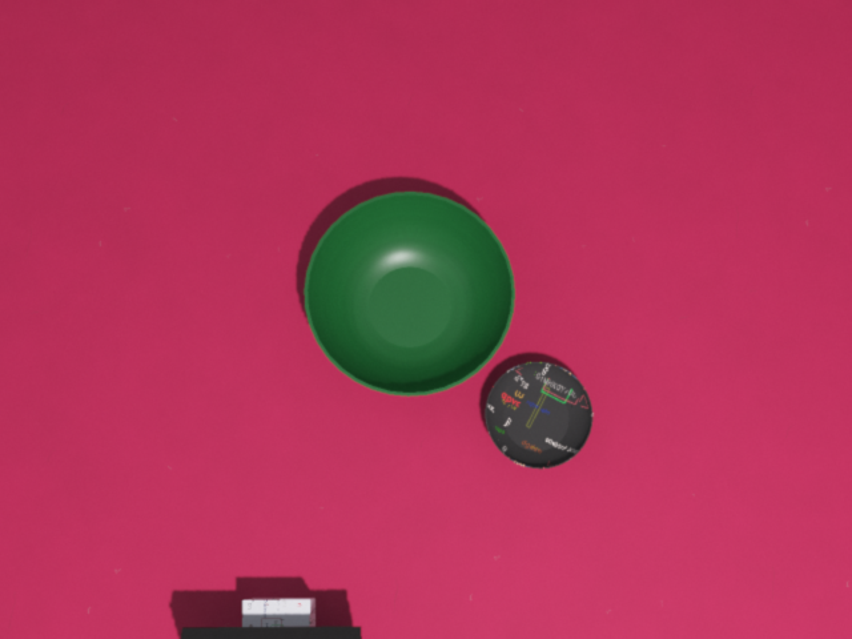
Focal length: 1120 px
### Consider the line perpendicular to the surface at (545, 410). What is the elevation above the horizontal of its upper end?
90 deg

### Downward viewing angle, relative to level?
77 deg

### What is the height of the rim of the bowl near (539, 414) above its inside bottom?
0.02 m

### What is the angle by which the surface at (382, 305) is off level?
0 deg

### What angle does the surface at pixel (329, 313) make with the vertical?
37 deg

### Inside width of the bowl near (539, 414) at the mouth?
0.09 m

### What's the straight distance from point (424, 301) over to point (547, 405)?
0.14 m

